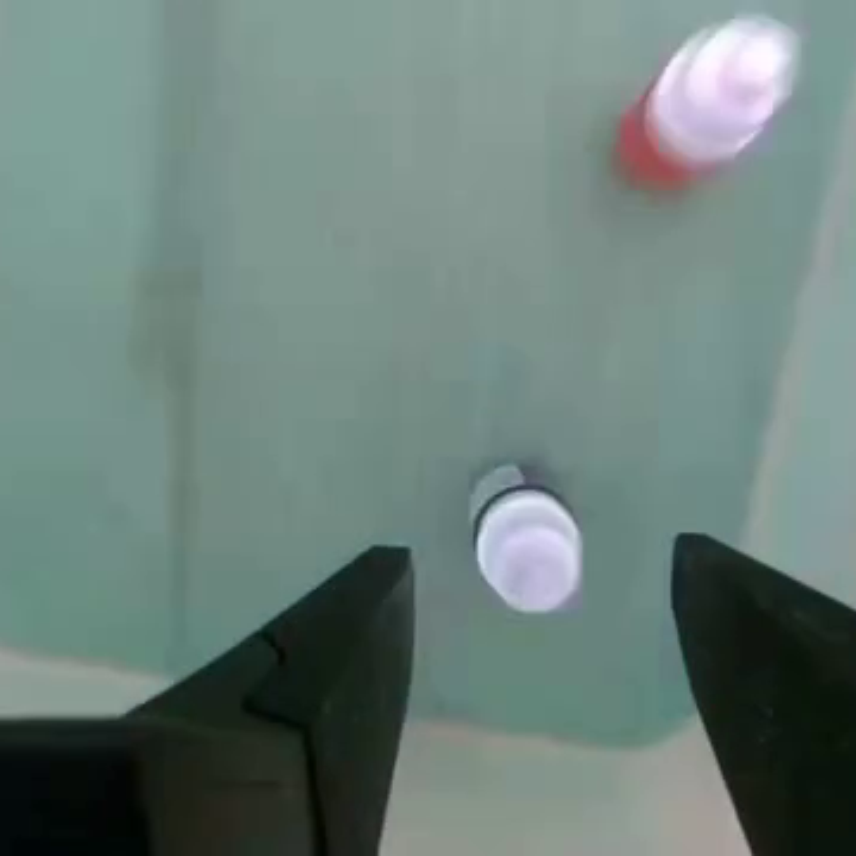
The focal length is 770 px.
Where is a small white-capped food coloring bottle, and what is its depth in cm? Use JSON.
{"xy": [526, 545], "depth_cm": 12.9}
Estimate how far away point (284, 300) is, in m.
0.154
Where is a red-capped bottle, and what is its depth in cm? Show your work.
Position in the image: (702, 101)
Endpoints: (668, 61), (749, 141)
Apparent span = √((749 − 668)² + (141 − 61)²) = 114 px
Actual span ≈ 1.8 cm
Depth = focal length × actual span ÷ apparent span = 770 × 1.8 ÷ 114 = 12.2 cm
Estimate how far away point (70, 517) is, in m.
0.158
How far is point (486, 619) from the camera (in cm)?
16.4
